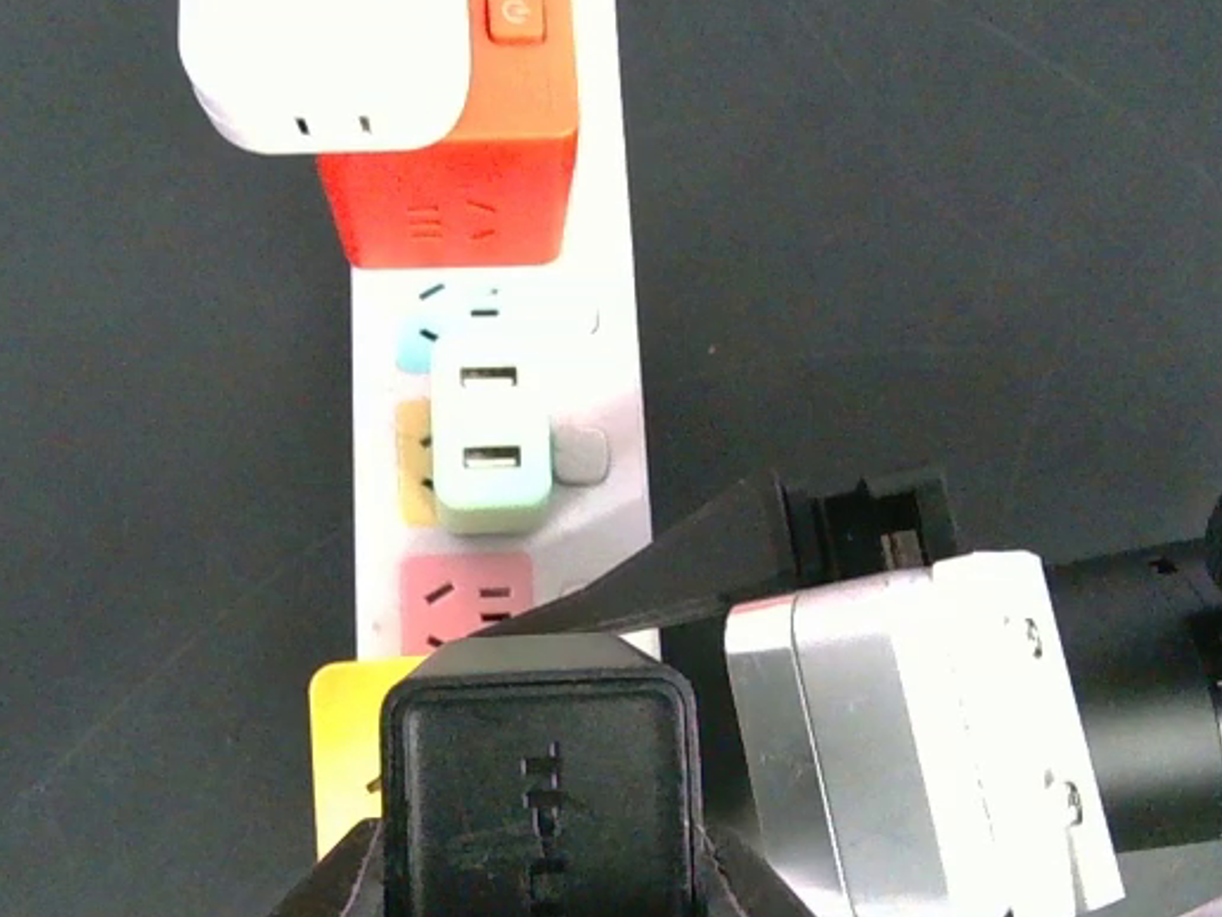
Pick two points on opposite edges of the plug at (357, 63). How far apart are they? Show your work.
True size ≈ 5.5 cm
Edge pixels: (185, 63), (470, 63)
Size in the image = 470 − 185 = 285 px
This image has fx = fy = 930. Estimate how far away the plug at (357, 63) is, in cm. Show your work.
Depth = focal length × true size / size in the image = 930 × 5.5 / 285 = 17.9 cm
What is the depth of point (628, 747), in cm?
8.9
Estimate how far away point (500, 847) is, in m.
0.088
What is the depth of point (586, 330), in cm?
28.3
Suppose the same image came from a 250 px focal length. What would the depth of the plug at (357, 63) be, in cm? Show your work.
Depth = focal length × true size / size in the image = 250 × 5.5 / 285 = 4.8 cm
